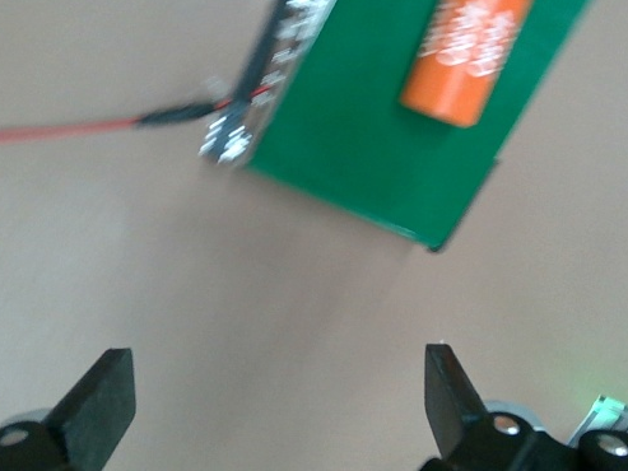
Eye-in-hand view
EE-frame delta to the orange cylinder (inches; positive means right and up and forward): [4, 6, 5]
